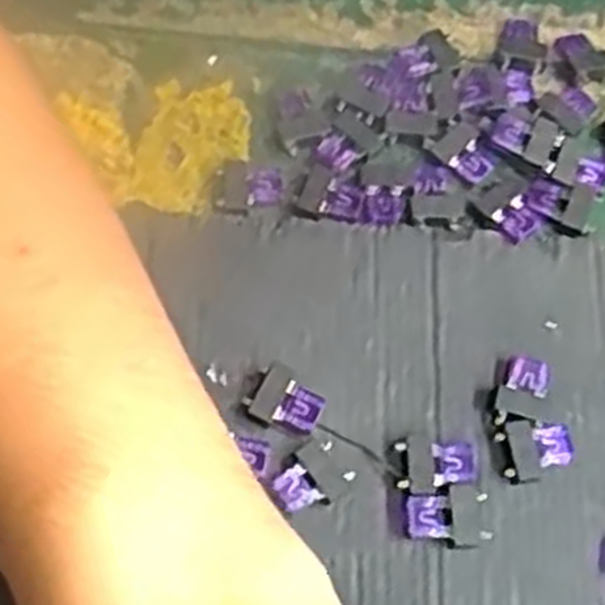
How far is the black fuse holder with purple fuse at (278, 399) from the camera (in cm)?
27.7
